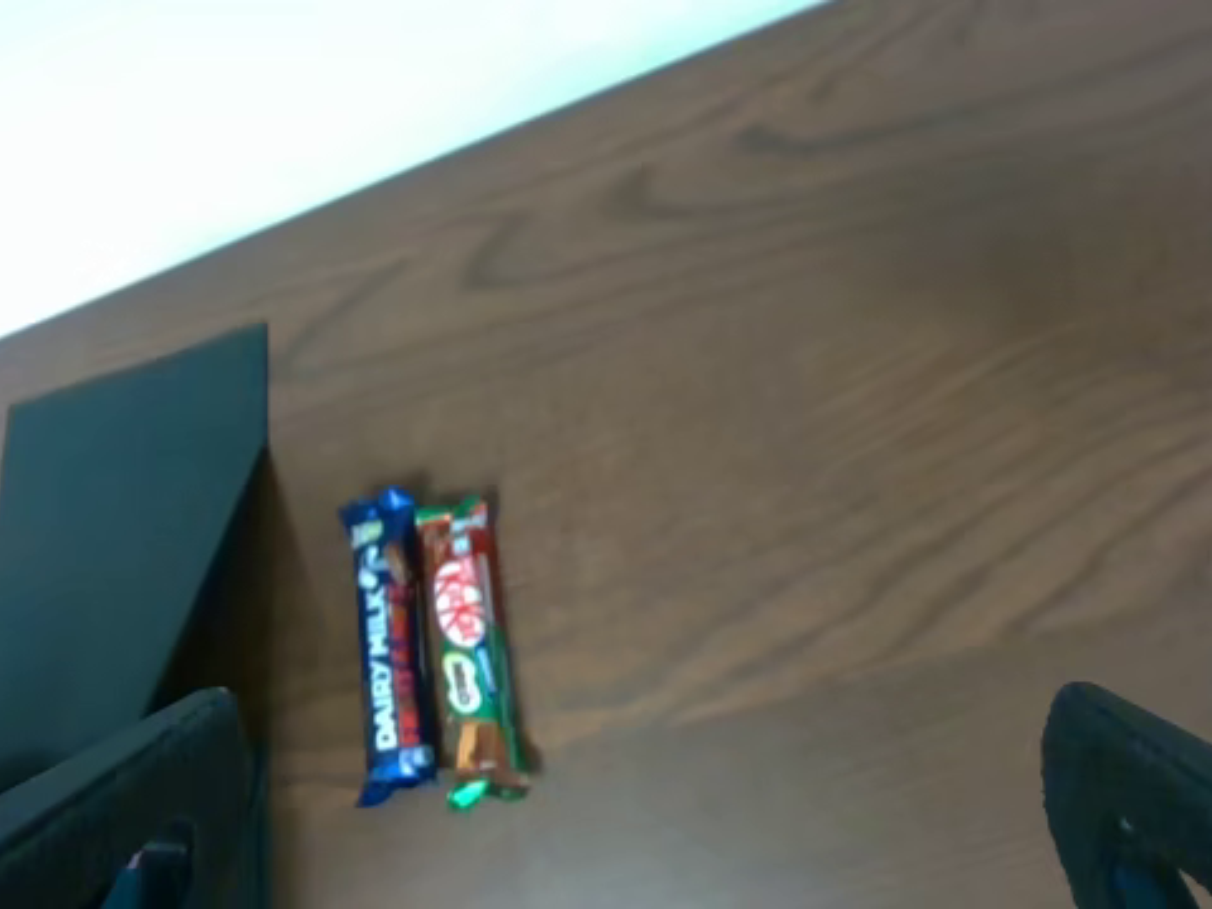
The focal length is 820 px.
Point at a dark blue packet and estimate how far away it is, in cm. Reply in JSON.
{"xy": [380, 518], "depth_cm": 41.1}
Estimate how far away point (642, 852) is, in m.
0.344
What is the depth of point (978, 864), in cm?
30.9
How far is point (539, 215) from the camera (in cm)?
46.5
